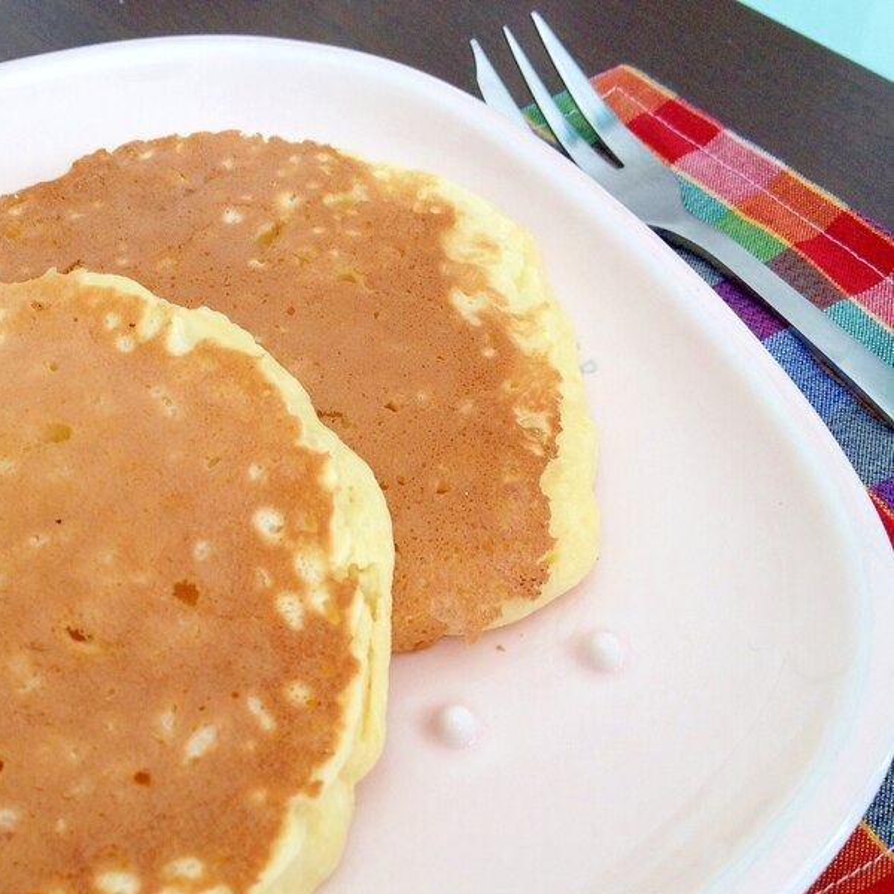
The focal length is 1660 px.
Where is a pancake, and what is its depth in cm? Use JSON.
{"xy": [355, 335], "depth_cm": 26.2}
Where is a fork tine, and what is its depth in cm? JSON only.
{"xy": [586, 96], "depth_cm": 33.1}
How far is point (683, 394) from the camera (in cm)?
27.5
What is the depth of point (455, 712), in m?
0.24
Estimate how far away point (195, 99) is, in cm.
31.4
